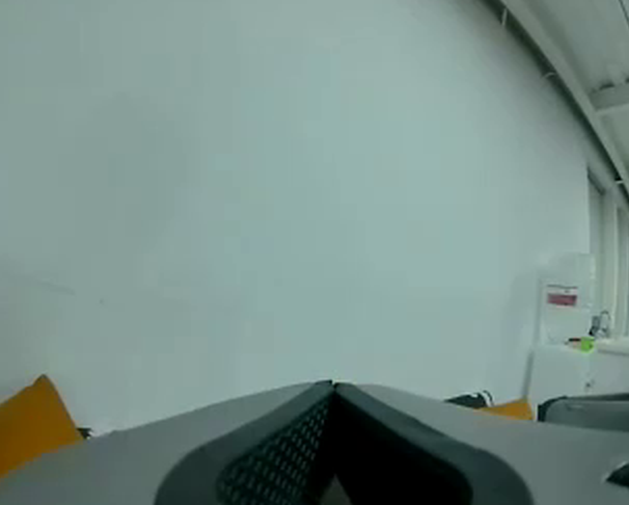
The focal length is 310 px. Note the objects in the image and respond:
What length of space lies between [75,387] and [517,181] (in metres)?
1.894

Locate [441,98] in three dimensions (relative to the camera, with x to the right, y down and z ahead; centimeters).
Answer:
(50.7, -61.8, 110.6)

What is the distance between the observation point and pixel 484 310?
1.232m

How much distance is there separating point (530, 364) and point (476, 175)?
1113 mm

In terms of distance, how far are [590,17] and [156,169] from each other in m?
2.616

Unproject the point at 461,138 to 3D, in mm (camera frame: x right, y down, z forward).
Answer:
(612, -472, 1163)

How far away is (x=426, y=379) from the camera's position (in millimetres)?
1044

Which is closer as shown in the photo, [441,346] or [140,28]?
[140,28]

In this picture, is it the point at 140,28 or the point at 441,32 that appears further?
the point at 441,32

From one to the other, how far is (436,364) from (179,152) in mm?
1064

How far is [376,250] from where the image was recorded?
93.1cm

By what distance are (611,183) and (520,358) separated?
3.313 metres

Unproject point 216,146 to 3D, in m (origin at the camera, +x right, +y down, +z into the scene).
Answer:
(-0.232, -0.245, 0.698)

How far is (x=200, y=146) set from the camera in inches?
26.74

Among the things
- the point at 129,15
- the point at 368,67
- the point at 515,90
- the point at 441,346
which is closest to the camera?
the point at 129,15

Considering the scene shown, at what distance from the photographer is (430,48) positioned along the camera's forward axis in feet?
3.567

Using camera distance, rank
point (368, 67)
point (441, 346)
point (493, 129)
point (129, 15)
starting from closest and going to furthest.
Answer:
point (129, 15)
point (368, 67)
point (441, 346)
point (493, 129)

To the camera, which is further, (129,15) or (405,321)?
(405,321)

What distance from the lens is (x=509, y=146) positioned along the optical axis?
1.381 m

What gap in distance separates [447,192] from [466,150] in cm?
24.7

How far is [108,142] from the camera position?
580 mm

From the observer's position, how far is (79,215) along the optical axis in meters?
0.559

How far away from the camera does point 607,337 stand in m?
2.234
